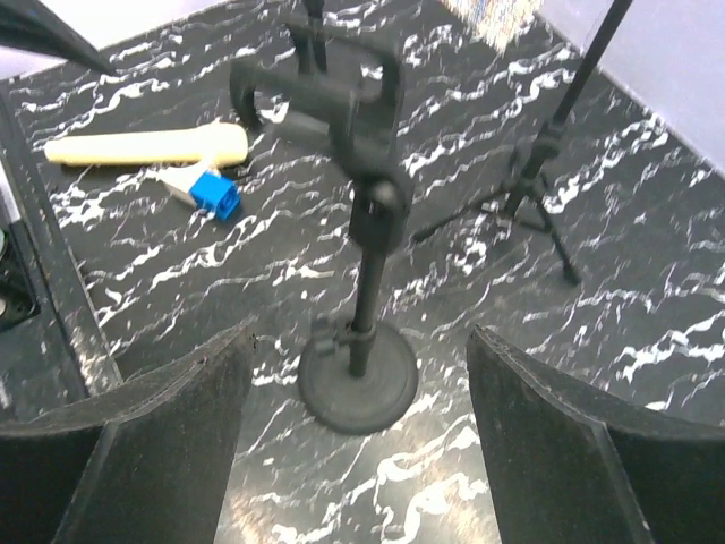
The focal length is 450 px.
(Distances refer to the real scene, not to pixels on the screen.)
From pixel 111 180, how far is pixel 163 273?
0.15 metres

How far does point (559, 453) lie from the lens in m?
0.08

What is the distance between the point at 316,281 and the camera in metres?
0.47

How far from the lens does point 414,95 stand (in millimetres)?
583

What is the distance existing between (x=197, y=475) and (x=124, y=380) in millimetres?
388

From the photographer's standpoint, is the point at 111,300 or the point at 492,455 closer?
the point at 492,455

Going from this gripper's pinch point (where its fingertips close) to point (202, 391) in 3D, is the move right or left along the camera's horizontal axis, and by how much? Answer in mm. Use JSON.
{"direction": "left", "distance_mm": 36}

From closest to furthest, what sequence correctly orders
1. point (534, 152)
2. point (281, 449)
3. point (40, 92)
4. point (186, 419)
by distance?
point (186, 419), point (534, 152), point (281, 449), point (40, 92)

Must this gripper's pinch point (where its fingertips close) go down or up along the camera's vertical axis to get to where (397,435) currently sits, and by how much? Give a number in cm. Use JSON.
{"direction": "down", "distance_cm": 12.7}

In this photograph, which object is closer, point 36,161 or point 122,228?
point 122,228

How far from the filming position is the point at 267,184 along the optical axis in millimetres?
524

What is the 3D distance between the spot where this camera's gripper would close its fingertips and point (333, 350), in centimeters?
15.5

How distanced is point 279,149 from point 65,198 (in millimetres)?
257

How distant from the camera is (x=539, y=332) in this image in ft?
1.48

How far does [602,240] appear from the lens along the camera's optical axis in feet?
1.62

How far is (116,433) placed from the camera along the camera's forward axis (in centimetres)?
6.7

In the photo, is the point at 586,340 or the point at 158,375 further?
the point at 586,340

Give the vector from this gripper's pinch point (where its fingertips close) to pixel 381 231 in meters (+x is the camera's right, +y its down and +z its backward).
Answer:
(0.008, -0.037, -0.024)

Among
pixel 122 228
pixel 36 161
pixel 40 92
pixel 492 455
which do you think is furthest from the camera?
pixel 40 92

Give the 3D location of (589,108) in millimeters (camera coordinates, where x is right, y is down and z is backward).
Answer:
(296, -220, -575)

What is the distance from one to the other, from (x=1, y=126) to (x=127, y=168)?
18.9cm

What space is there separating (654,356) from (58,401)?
1.932ft

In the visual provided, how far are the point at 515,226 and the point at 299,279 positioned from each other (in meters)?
0.25

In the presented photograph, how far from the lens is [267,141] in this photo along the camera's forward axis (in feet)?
1.81

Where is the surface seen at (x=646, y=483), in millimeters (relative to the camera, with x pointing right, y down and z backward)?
(36, 26, -55)

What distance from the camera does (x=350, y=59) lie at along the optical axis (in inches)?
23.21

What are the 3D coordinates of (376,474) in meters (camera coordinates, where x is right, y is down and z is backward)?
(0.012, 0.177, -0.397)
